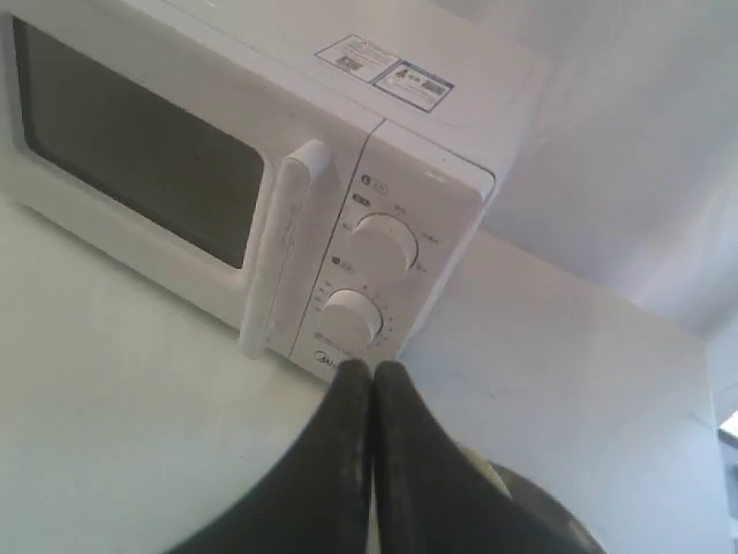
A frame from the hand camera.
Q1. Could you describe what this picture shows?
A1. A white microwave with two round knobs and a vertical handle sits on a pale surface, with dark gripper fingers reaching in from the bottom of the view.

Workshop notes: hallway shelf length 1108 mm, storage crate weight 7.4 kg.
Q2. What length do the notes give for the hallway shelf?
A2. 1108 mm

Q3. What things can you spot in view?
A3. A white microwave, dark gripper fingers, a pale surface, and a partly hidden rounded object.

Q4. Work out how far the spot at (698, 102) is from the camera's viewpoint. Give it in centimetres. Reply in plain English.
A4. The camera is 67.5 cm from the spot at (698, 102).

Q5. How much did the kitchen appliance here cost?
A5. Can't tell from the photo.

